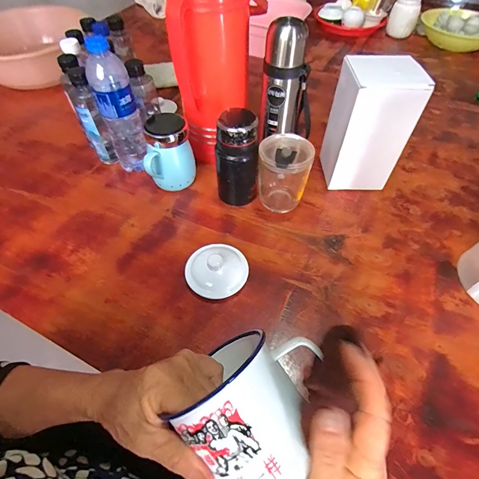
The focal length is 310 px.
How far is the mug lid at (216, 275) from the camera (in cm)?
46.5
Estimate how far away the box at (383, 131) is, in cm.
53.4
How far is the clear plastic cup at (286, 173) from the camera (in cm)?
52.7
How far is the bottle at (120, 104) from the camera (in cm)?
54.6
